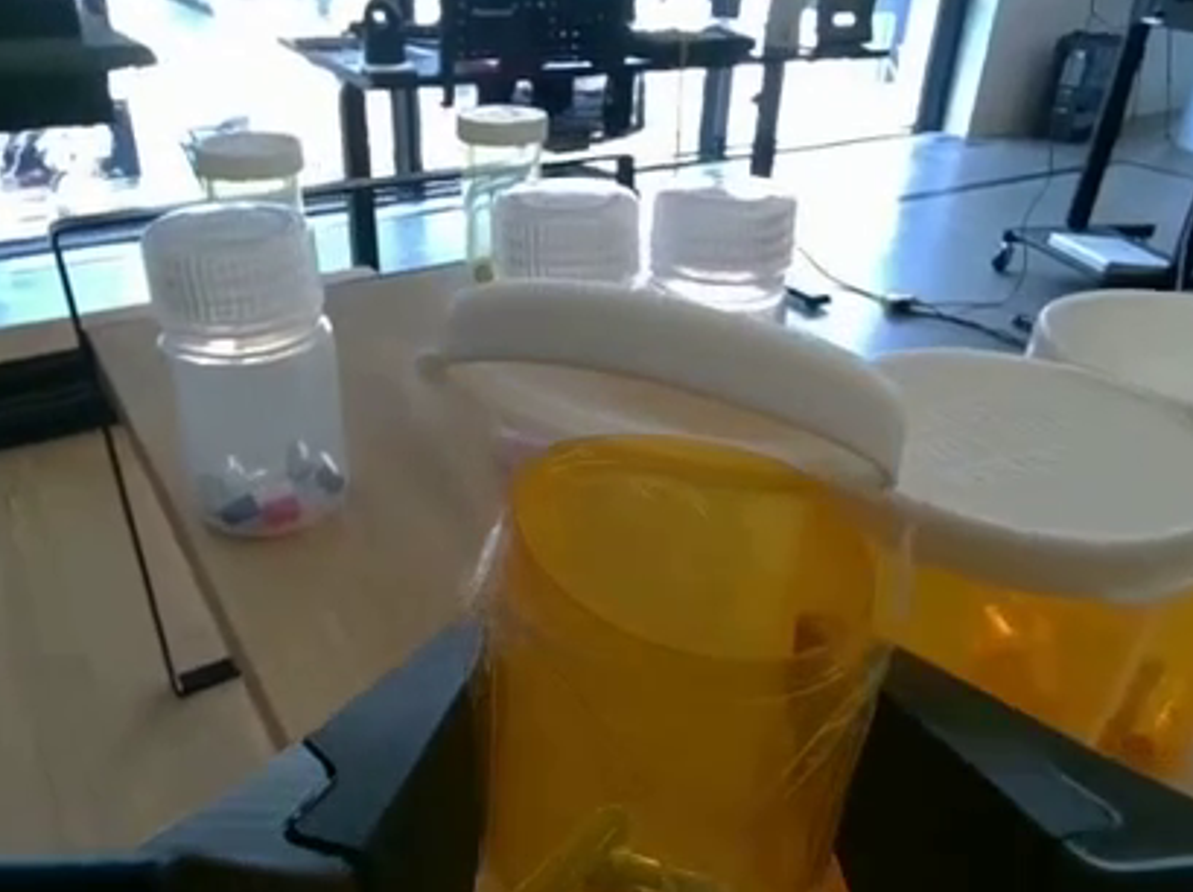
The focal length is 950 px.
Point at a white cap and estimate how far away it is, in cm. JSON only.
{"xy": [1063, 479], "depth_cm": 10.0}
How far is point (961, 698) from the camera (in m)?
0.082
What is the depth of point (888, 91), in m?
4.639
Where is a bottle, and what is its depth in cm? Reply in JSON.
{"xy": [246, 333], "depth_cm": 17.7}
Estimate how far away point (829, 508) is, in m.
0.086
